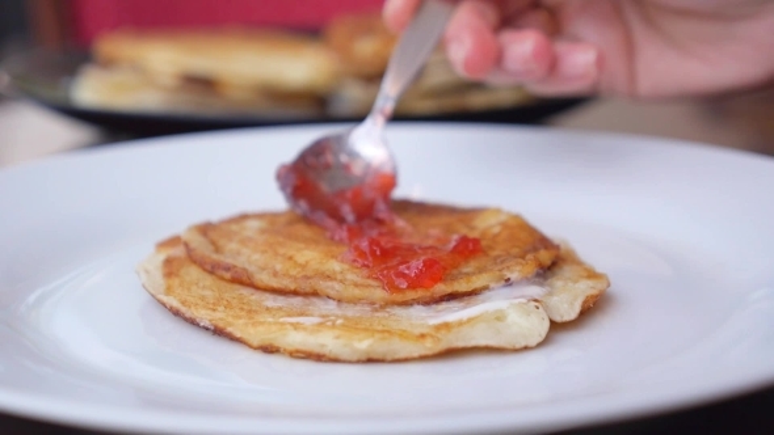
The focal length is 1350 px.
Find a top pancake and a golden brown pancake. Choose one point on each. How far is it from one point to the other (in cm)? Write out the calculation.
Top pancake: at (337, 279), depth ~ 36.8 cm
Golden brown pancake: at (366, 320), depth ~ 35.1 cm
Gap across the image ~ 1.3 cm
Depth gap = 36.8 - 35.1 = 1.7 cm
Total distance = sqrt(gap across the image**2 + depth gap**2) = sqrt(1.3**2 + 1.7**2) = 2.1 cm
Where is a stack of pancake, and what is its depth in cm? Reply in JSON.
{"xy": [350, 303], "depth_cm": 36.5}
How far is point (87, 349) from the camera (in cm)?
35.1
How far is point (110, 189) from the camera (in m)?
0.477
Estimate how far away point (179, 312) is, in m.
0.366
